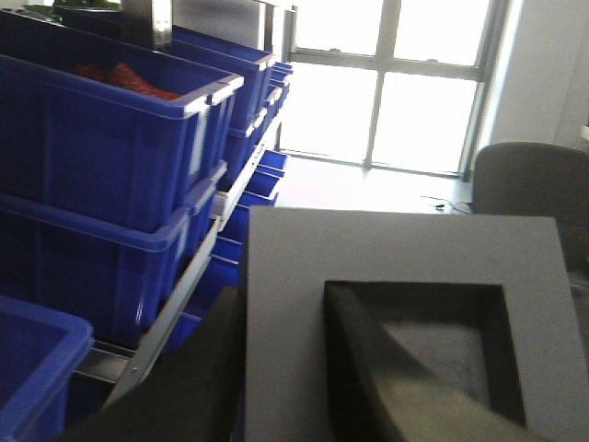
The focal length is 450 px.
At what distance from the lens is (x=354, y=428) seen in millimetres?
85

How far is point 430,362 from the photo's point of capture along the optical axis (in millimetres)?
126

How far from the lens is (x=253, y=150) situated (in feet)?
4.603

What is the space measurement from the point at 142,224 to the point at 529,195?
1349 mm

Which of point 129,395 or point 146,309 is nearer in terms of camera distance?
point 129,395

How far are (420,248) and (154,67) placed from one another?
72.5 centimetres

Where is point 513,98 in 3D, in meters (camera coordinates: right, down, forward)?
(1.670, -0.762, 3.359)

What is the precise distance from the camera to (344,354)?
93 mm

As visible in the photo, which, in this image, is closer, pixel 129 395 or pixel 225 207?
pixel 129 395

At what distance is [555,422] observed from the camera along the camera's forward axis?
0.117 m

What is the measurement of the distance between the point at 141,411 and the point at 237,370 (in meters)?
0.040

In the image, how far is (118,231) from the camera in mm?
530

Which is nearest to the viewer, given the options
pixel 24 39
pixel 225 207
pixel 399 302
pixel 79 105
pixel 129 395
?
pixel 129 395

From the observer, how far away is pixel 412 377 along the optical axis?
76 mm

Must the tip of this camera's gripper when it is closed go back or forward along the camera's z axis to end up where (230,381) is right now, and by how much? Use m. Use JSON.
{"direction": "back", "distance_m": 0.030}

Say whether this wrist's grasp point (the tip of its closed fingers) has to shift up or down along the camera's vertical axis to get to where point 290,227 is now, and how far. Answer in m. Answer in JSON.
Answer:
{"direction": "up", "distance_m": 0.023}

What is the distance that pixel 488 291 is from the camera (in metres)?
0.131

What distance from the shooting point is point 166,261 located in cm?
57.5

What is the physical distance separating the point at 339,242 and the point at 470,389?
0.053 meters

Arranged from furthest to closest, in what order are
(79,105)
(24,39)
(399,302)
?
(24,39)
(79,105)
(399,302)

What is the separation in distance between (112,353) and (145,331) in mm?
49

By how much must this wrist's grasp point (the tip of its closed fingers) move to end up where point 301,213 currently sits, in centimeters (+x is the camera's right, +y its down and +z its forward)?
(0.4, -2.7, 0.9)

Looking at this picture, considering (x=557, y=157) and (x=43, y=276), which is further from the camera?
(x=557, y=157)

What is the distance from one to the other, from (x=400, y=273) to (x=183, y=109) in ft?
1.269

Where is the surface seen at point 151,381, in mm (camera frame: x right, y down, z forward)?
(-22, 29, 75)

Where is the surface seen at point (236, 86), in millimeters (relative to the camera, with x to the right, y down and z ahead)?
(-79, -188, 740)

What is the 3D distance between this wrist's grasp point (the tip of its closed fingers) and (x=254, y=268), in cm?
1.5
